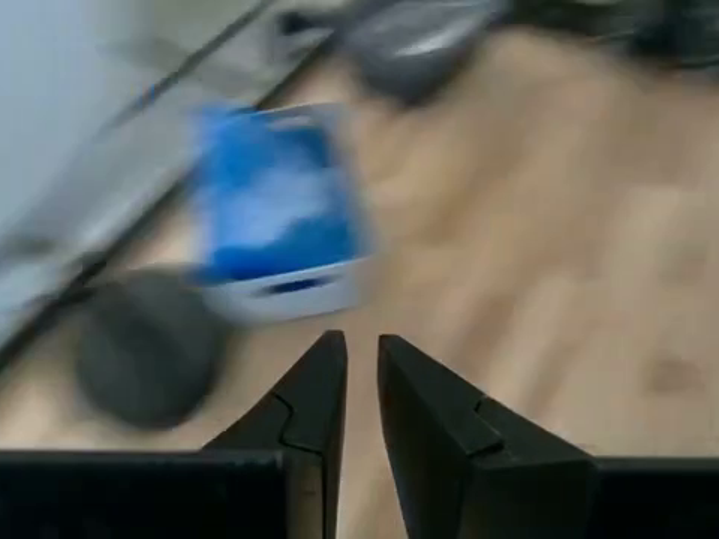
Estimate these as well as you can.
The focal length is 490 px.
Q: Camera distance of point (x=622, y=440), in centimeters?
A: 37.6
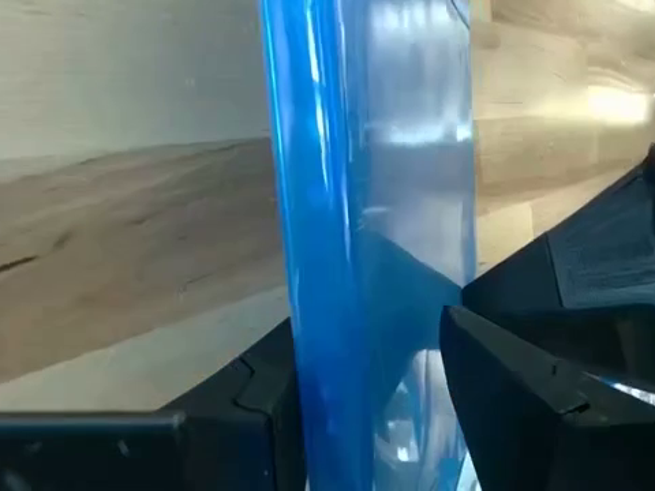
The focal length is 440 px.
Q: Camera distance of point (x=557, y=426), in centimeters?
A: 5.8
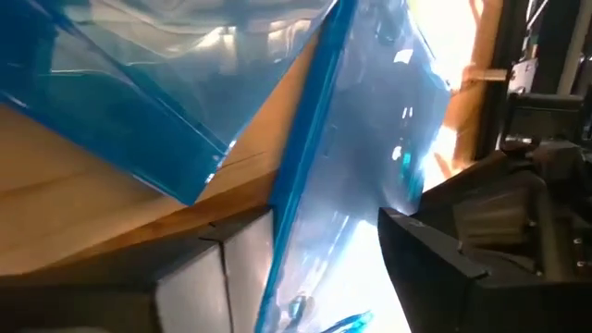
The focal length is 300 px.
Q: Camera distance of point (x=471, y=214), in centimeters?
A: 14.7
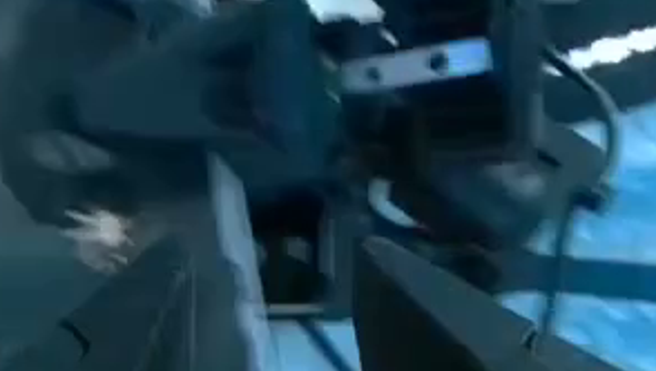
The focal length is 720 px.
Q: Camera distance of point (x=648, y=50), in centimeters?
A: 264.0
